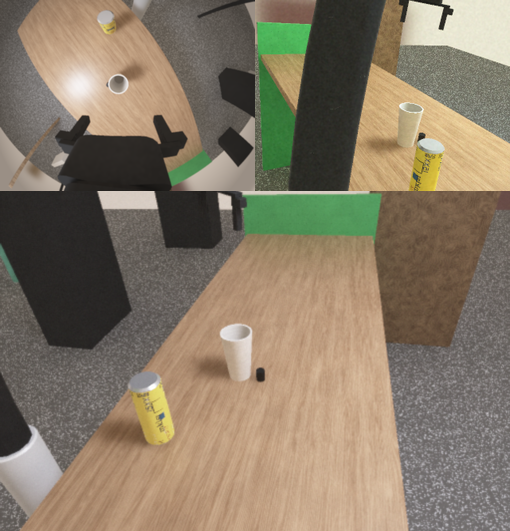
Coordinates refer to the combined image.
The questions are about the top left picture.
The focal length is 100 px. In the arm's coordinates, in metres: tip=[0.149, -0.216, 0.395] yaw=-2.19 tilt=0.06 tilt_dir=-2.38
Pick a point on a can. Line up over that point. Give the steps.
Can: at (107, 21)
Spot straight below the gripper: (121, 77)
Error right in the image ≈ -0.037 m
Error up in the image ≈ 0.198 m
Image right, in the arm's axes = (cos(yaw), sin(yaw)) = (cos(-2.19), sin(-2.19)) = (-0.580, -0.814)
Image up, in the arm's axes = (-sin(yaw), cos(yaw)) = (0.814, -0.580)
Move = error right · image right + error up · image up = -0.037 · (-0.580, -0.814) + 0.198 · (0.814, -0.580) = (0.183, -0.085) m
Target = tip + move = (0.149, -0.216) + (0.183, -0.085) = (0.332, -0.301) m
Length of the move = √(0.183² + (-0.085)²) = 0.202 m
Lined up before moving (within 0.02 m)? 0.202 ≥ 0.02, so no
